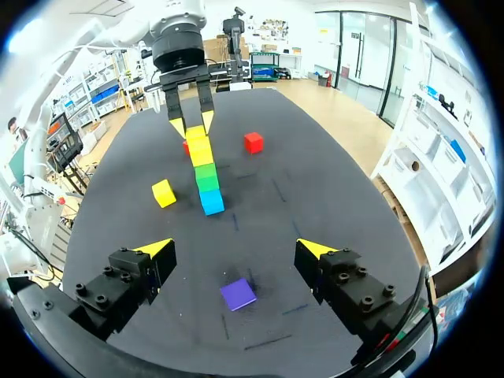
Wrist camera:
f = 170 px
Vertical direction in the photo, the blue cube seen at 213,202 to the red cube seen at 254,142: up.
Relative to the yellow cube seen at 163,193, the purple cube seen at 239,294 in camera depth is closer.
For the blue cube seen at 213,202 versus the purple cube seen at 239,294 in the camera frame, the vertical direction is up.
To place the yellow cube seen at 163,193 at the red cube seen at 254,142, the robot would have to move it horizontally to the right in the image.
To reach the yellow cube seen at 163,193, the purple cube seen at 239,294 would have to move horizontally in the image, toward the left.
the red cube seen at 254,142 is the destination; in depth from the camera, the purple cube seen at 239,294 goes farther
The answer for where the purple cube seen at 239,294 is vertically in the image relative to the green cube seen at 207,181 is down.
The move from the blue cube seen at 213,202 to the yellow cube seen at 163,193 in camera left/right, up/down and forward/back is 85 mm to the left, 12 mm up and 9 mm forward.
